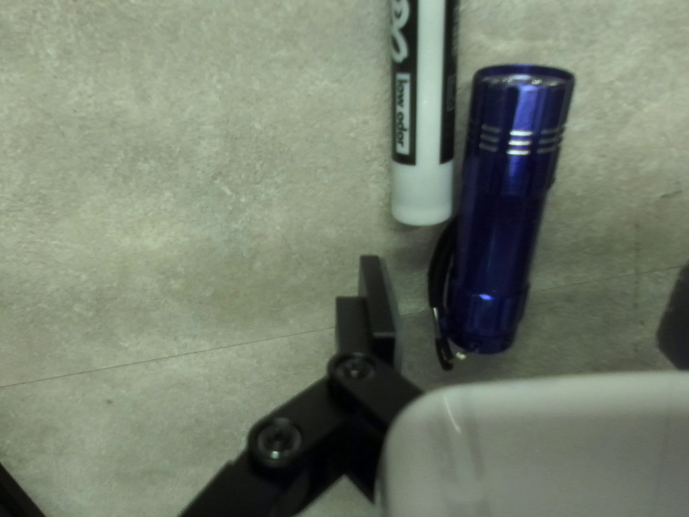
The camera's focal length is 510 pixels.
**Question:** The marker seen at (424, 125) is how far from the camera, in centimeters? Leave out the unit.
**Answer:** 13.8

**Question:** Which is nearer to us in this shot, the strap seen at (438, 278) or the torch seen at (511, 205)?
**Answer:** torch

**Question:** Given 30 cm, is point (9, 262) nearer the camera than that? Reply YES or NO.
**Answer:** YES

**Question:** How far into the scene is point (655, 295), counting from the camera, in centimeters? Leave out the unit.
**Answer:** 18.8

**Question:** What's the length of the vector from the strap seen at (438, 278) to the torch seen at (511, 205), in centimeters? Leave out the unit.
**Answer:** 4.4

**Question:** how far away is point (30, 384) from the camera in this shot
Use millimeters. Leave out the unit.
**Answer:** 209

